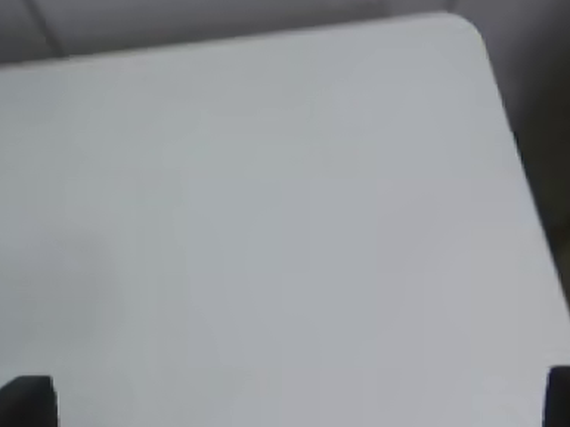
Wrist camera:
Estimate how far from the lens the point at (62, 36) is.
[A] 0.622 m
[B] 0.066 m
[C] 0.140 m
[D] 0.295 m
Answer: A
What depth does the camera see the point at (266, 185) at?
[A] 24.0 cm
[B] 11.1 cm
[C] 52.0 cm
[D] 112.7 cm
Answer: C
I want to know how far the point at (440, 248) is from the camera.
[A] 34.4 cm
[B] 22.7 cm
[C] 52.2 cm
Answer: C
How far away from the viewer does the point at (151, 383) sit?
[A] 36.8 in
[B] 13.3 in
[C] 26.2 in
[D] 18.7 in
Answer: D
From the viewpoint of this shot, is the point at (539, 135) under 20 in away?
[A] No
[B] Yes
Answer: A
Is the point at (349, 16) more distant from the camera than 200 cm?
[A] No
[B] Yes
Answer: A
